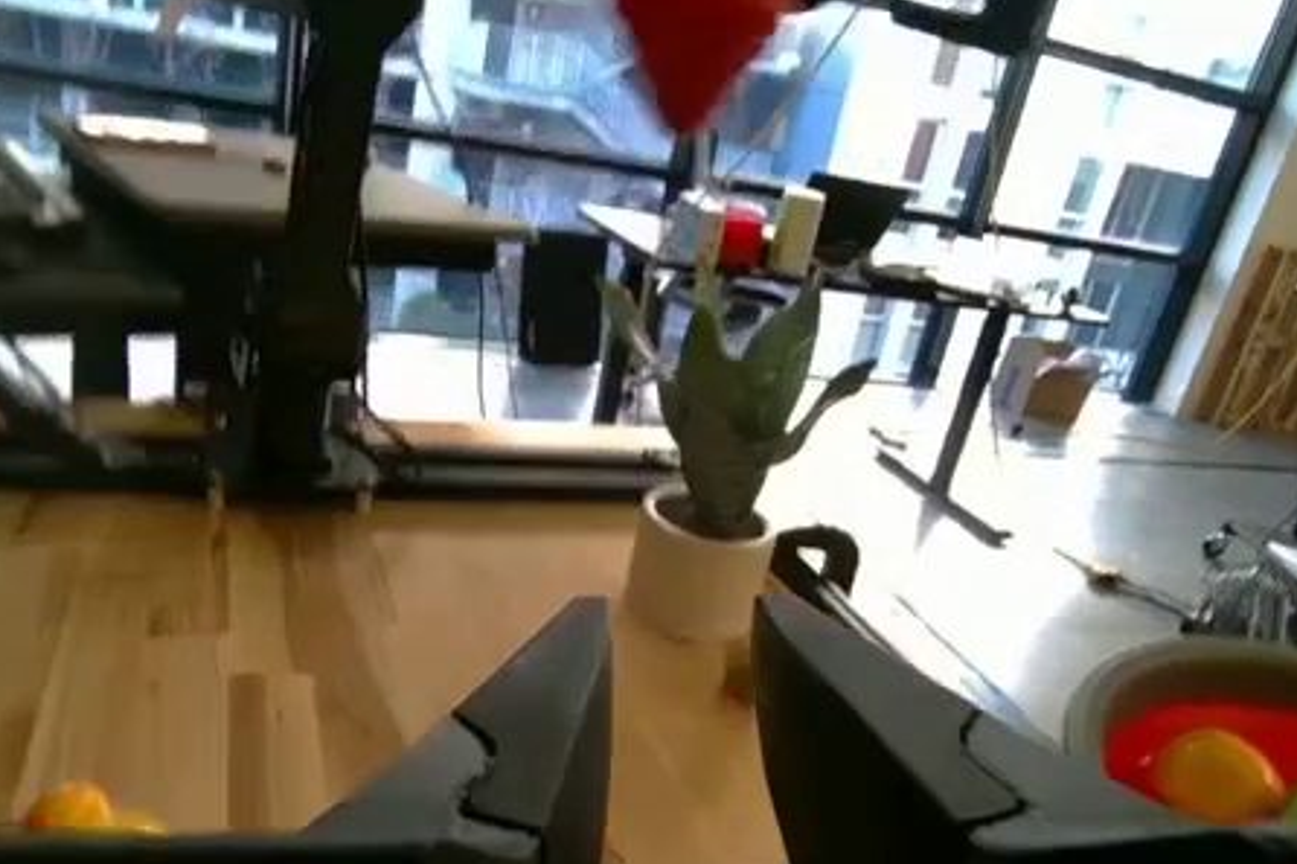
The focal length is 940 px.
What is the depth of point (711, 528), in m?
0.642
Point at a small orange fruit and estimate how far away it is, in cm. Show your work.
Pixel: (74, 810)
Edge pixels: (33, 804), (109, 804)
Size in pixels = 109 - 33 = 76 px
Real size ~ 3.0 cm
Distance from the camera = focal length * real size / size in pixels = 940 * 3.0 / 76 = 37.1 cm
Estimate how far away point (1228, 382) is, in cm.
486.9
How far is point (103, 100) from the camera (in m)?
3.210
